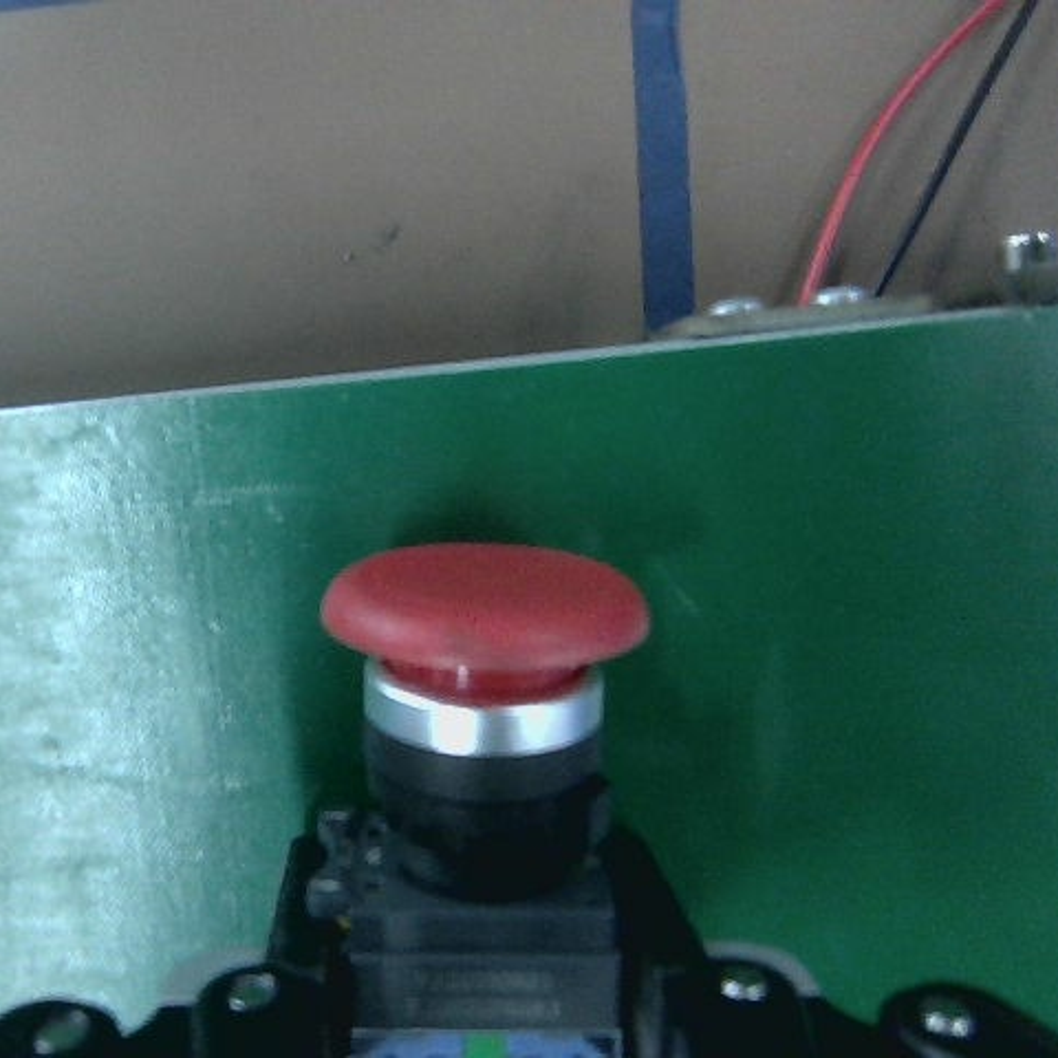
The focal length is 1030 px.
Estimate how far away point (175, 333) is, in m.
0.231
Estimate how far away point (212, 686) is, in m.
0.165
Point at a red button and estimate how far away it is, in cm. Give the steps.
Location: (470, 622)
Edge pixels: (325, 624), (649, 624)
Apparent size = 649 − 325 = 324 px
Real size ≈ 4.3 cm
Distance from the camera = focal length × real size ÷ apparent size = 1030 × 4.3 ÷ 324 = 13.7 cm
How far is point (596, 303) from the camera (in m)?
0.227
